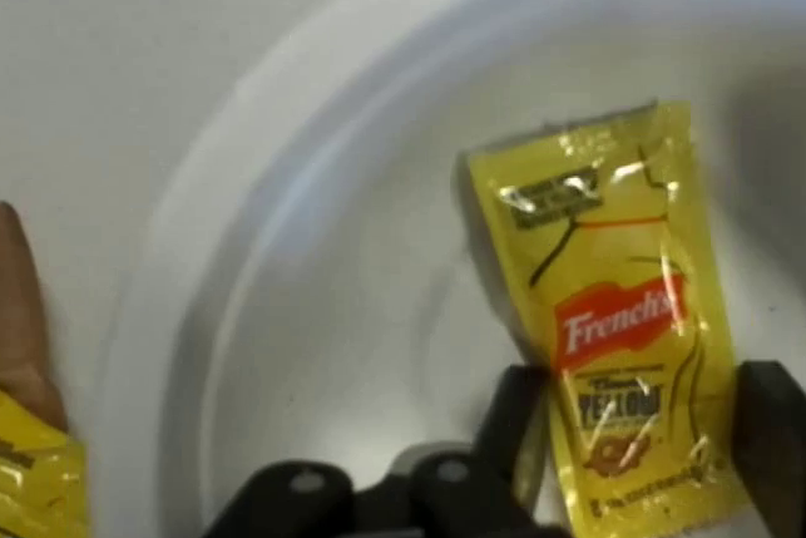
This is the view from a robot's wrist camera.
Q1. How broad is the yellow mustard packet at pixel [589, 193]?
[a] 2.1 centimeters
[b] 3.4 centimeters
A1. b

